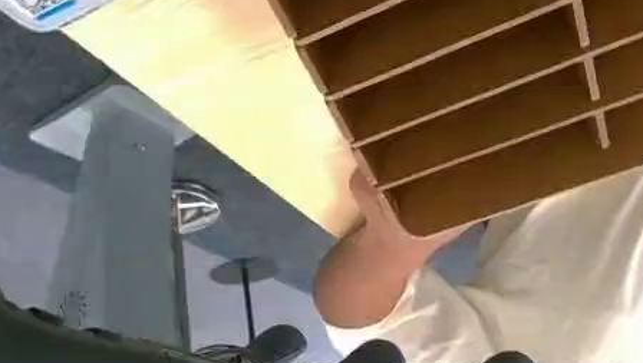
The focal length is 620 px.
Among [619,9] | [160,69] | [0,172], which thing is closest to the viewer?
[619,9]

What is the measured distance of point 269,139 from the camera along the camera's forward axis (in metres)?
0.45

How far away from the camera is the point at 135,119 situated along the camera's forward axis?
5.212 ft

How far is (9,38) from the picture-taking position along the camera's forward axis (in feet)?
4.40

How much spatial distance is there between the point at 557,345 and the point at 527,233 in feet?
0.47

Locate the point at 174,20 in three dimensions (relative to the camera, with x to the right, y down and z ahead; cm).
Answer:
(-7.6, -8.4, 33.7)

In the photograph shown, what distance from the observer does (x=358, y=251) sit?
58.4cm

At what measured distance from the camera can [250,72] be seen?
1.261ft

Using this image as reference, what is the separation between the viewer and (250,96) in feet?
1.32

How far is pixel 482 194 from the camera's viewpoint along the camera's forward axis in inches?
10.96

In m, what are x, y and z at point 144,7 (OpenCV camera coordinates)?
(-0.089, -0.087, 0.326)

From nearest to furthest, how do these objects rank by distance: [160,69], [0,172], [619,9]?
[619,9]
[160,69]
[0,172]

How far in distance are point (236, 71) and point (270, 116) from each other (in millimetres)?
54

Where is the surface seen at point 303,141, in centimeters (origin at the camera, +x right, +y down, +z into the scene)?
(-1.2, -2.9, 46.2)

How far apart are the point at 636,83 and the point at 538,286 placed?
0.52m

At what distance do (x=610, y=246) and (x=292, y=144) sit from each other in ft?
1.45

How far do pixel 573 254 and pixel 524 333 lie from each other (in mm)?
110

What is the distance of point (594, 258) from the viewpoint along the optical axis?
69.9 centimetres

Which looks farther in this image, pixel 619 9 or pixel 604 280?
pixel 604 280

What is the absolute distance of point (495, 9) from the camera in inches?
8.99

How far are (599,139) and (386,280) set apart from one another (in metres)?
0.36

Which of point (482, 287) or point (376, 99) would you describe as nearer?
point (376, 99)

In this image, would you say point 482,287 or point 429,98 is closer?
point 429,98
